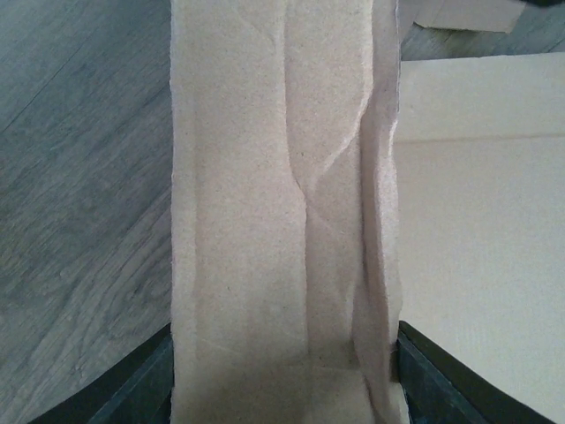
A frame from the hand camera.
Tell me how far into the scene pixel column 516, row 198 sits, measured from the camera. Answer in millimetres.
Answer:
253
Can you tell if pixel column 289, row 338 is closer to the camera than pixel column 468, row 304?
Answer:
Yes
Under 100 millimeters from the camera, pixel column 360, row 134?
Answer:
Yes
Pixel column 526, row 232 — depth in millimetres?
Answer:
249
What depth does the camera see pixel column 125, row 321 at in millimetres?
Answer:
263
